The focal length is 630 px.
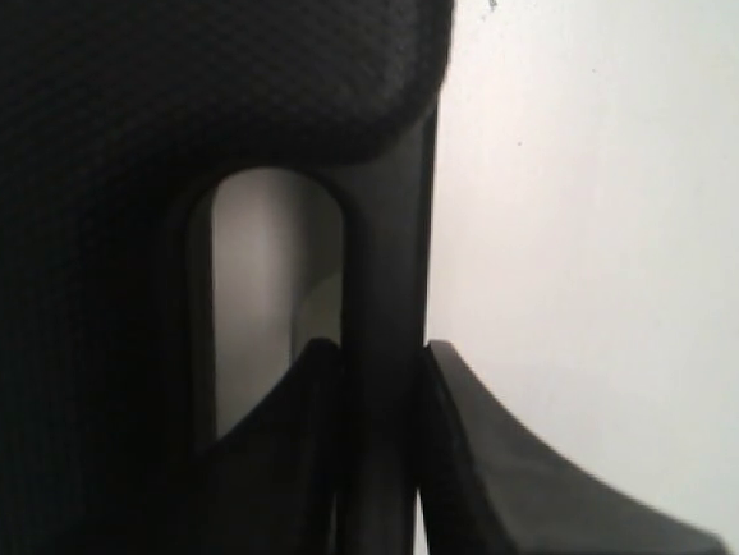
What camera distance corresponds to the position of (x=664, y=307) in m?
0.16

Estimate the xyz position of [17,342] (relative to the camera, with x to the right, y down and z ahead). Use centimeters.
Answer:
(-4.8, 0.9, 8.8)

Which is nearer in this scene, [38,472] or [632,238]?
[38,472]

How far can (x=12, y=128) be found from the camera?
80mm

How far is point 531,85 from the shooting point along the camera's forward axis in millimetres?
136

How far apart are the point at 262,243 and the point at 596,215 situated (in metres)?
0.08

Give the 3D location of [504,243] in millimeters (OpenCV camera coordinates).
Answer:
(31, -8, 146)

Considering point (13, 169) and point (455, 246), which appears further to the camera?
point (455, 246)

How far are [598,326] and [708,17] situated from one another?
0.07 metres

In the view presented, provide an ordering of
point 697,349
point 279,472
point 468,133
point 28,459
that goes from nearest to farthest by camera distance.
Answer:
point 279,472 → point 28,459 → point 468,133 → point 697,349

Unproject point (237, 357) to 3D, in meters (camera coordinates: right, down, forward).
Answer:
(-0.030, 0.018, 0.146)

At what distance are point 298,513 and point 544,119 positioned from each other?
106mm

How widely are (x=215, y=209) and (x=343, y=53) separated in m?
0.07

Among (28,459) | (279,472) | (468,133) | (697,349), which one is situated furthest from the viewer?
(697,349)

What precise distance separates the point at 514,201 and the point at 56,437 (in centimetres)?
10.1

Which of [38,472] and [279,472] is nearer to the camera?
[279,472]

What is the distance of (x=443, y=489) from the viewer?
0.07 meters

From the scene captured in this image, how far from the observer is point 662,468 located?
6.71 inches

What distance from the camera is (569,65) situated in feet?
0.45

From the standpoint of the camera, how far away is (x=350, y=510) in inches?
2.48

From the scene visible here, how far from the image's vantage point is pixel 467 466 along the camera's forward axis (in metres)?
0.07

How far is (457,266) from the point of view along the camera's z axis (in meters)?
0.15

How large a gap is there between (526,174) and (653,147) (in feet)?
0.10
